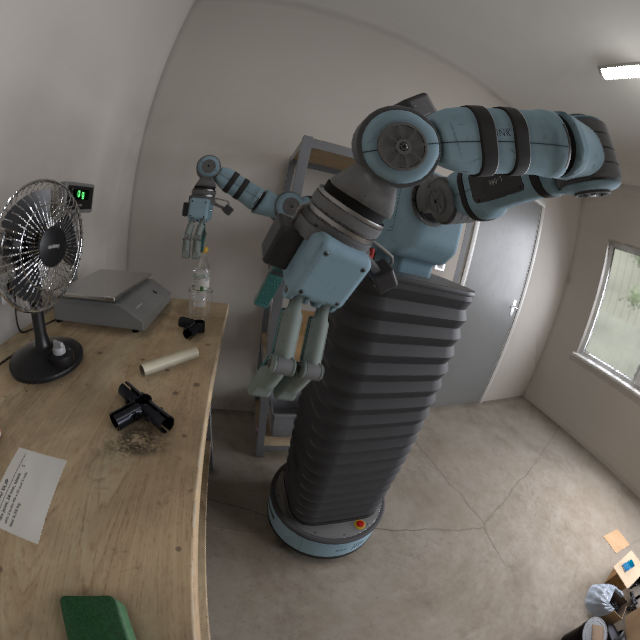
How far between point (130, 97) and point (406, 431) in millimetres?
1734

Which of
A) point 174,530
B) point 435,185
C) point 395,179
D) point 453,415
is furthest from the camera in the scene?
point 453,415

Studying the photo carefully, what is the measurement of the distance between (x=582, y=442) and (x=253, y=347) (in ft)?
10.835

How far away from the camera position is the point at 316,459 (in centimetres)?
72.0

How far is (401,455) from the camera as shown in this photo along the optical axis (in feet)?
2.550

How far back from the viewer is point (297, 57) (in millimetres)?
1040

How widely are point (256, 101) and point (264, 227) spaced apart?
72.0 centimetres

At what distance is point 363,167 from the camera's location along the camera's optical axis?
17.1 cm

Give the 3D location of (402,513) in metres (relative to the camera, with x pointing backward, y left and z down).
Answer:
(-1.162, -0.436, 1.021)

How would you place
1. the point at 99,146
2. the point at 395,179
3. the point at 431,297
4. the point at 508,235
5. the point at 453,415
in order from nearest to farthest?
the point at 395,179 → the point at 431,297 → the point at 99,146 → the point at 508,235 → the point at 453,415

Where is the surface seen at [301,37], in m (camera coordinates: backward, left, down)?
(-0.983, 0.106, -1.621)

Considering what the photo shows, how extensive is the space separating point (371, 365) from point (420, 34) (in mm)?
1982

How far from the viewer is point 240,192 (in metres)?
0.625

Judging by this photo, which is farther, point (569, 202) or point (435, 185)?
point (569, 202)

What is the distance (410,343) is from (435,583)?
1.171m

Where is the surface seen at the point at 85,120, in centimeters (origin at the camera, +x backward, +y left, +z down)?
(-52.8, 82.4, -70.1)

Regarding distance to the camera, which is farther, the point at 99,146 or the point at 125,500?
the point at 99,146

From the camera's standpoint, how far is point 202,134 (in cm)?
111.5

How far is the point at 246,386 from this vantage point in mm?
1701

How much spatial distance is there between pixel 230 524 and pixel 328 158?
1.753 m

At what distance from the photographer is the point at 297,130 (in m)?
1.223

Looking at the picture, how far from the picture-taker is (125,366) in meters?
0.502

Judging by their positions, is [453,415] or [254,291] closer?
[254,291]
